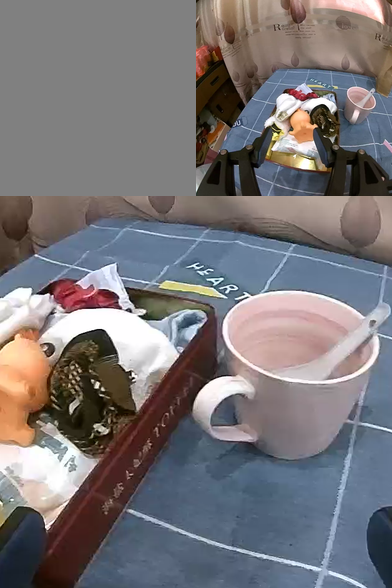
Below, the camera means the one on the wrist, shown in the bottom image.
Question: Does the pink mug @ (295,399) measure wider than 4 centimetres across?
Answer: yep

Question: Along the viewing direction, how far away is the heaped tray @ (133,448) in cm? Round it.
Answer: 22 centimetres

